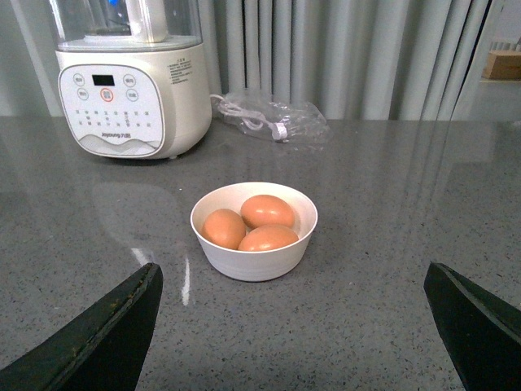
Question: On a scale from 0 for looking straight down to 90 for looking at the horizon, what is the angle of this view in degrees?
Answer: ~61°

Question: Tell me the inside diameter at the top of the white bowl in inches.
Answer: ~4.3 in

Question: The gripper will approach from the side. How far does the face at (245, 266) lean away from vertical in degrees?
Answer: ~15°

